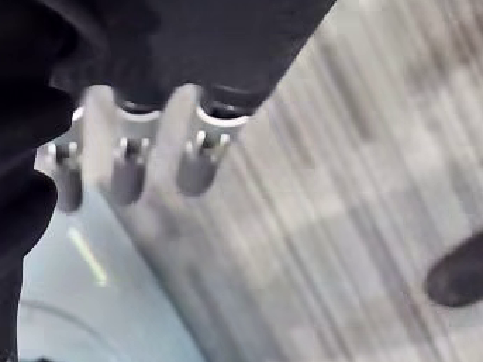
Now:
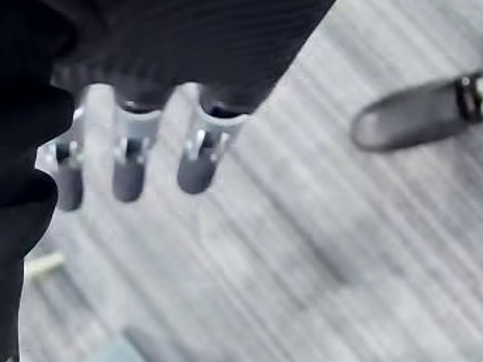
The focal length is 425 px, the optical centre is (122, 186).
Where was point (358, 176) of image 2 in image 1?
[420, 13]
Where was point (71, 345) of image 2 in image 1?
hidden
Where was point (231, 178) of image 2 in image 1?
hidden
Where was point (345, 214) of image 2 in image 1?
[389, 63]
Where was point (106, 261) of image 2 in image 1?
hidden
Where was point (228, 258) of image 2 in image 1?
hidden
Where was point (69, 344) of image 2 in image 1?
hidden
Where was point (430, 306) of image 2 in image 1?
[453, 178]
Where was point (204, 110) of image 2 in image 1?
on the gripper
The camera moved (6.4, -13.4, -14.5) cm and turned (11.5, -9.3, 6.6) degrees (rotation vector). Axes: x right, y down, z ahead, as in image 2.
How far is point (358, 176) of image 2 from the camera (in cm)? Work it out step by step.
In image 1: (420, 13)
Lens distortion: small
With the camera's turn undone = (420, 13) rotated by (-11.5, 9.3, -6.6) degrees = (490, 52)
Parallax in x = 490 − 358 = 132 px
Pixels from centre = 490 − 122 = 368 px
Depth = (focal length × move right − pixels from centre × move ahead) ÷ parallax = (425 × 6.4 − 368 × (-14.5)) ÷ 132 = (2720 − (-5336)) ÷ 132 = 8056 ÷ 132 = 61.0 cm
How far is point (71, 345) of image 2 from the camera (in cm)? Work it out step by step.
In image 1: hidden, so can't triangulate
Estimated depth ≈ 84.5 cm
